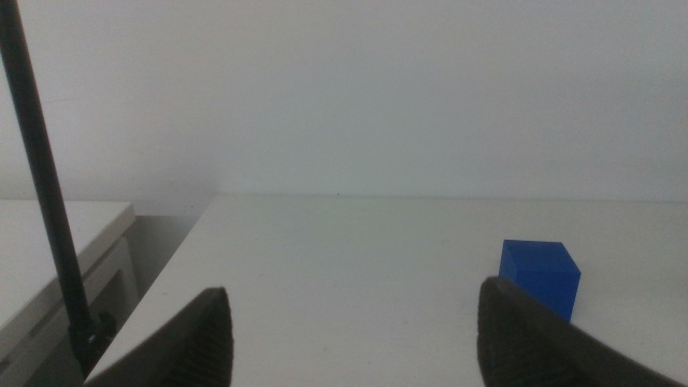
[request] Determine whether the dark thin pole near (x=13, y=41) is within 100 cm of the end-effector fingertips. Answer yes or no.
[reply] Yes.
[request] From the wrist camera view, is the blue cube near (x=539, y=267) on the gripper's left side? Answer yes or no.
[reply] No.
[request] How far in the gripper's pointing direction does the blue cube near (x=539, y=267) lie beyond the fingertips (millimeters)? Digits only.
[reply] 240
